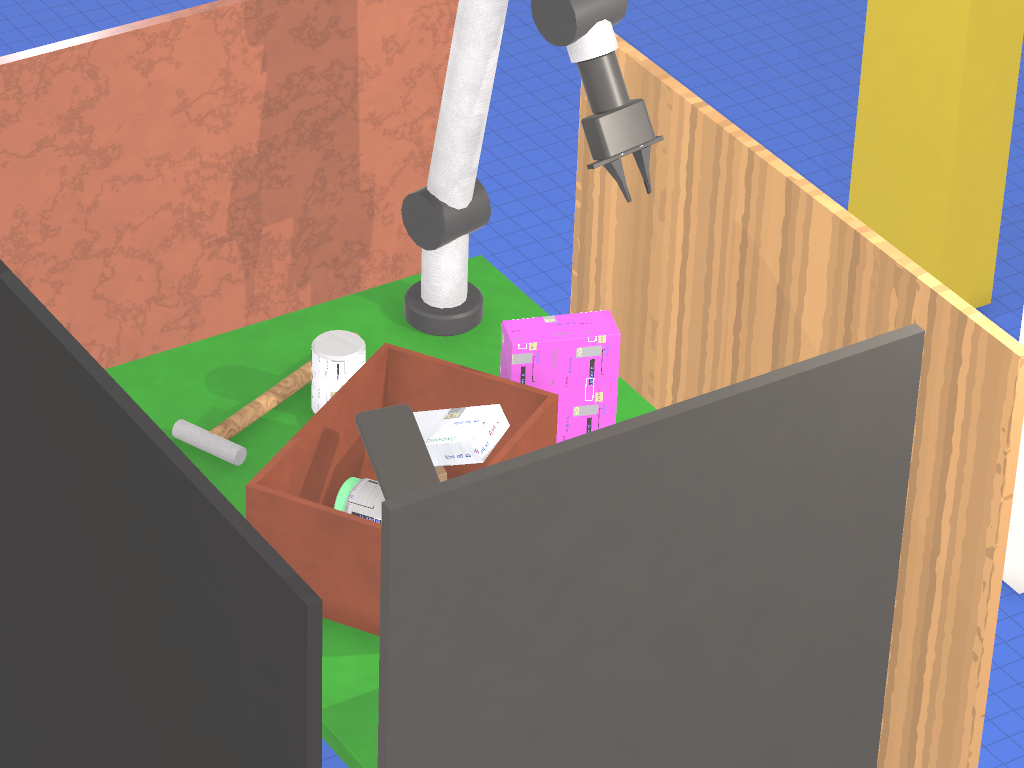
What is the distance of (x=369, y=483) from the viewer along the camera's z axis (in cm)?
490.9

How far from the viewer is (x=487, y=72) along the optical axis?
5.155 metres

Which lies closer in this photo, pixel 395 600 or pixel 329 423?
pixel 395 600

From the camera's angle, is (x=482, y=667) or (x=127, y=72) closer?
(x=482, y=667)

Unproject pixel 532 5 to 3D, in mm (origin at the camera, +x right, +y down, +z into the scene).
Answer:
(27, -500, 4967)

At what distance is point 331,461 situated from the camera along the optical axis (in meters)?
4.994

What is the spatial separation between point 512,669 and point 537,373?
1.927ft

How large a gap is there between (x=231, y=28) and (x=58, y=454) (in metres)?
0.713

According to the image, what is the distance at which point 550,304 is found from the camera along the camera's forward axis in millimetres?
7025

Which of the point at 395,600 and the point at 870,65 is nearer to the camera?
the point at 395,600

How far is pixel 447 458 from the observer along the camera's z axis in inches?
193.98

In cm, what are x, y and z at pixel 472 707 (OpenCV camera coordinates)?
(-4.8, 39.1, 454.8)

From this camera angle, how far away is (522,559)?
446.6 cm

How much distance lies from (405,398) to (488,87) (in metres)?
0.450

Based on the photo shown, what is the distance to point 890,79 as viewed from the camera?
6915 millimetres

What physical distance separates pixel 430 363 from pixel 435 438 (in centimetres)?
14.8

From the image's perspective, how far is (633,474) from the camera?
449.8 centimetres
